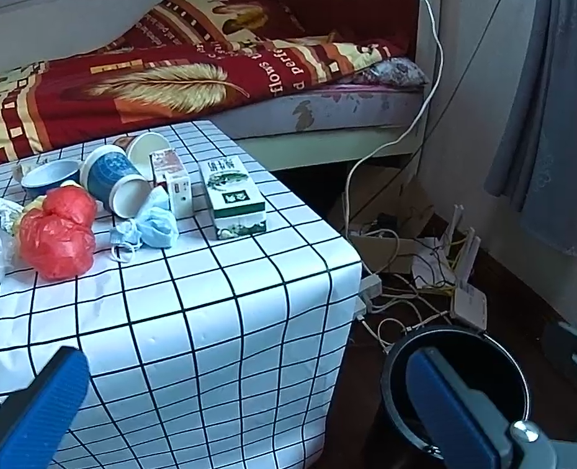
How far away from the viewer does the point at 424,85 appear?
1.02 metres

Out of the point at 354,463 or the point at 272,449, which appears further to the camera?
the point at 354,463

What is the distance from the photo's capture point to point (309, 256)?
0.36 metres

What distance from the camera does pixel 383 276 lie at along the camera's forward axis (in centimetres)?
102.9

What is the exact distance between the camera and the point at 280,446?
481 mm

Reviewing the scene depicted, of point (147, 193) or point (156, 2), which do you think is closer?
point (147, 193)

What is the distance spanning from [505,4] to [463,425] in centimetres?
108.1

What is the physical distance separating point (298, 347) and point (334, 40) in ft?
3.57

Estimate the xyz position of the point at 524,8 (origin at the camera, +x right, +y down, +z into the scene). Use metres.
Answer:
(0.621, -0.566, 0.700)

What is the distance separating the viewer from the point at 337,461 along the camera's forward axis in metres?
0.59

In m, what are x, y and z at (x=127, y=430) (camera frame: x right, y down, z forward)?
(-0.158, 0.200, 0.322)

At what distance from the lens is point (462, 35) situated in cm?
91.4

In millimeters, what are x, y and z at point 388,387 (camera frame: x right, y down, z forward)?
(136, 199, 461)

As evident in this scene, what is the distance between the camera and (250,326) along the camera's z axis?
321mm

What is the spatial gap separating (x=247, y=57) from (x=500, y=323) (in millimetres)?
944

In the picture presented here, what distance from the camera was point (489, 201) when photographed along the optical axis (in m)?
0.99

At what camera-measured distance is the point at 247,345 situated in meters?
0.33

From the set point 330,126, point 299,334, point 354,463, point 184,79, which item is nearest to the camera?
point 299,334

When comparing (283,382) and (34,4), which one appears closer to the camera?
(283,382)

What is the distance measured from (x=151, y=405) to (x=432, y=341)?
431 millimetres

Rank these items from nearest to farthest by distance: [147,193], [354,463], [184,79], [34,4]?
1. [147,193]
2. [354,463]
3. [184,79]
4. [34,4]

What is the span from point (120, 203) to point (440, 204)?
3.423 ft

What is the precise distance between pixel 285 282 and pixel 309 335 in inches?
3.08
